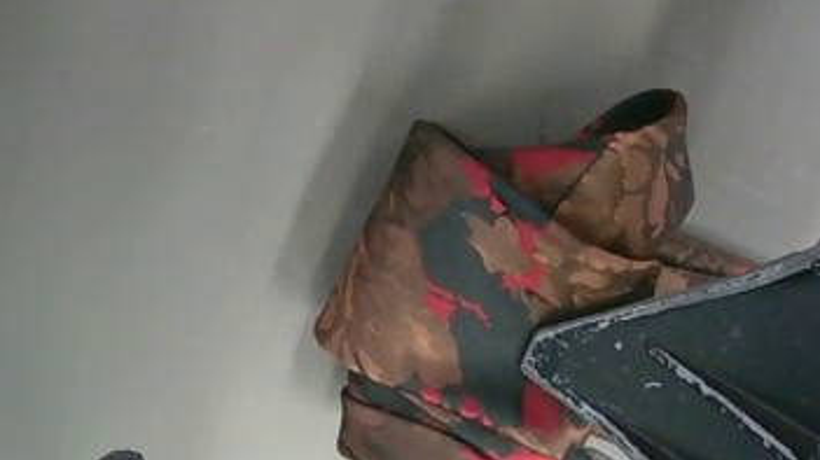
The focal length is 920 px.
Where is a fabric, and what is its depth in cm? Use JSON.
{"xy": [487, 244], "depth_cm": 22.4}
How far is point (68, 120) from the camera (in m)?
0.244
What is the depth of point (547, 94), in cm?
26.0
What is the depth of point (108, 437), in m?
0.284
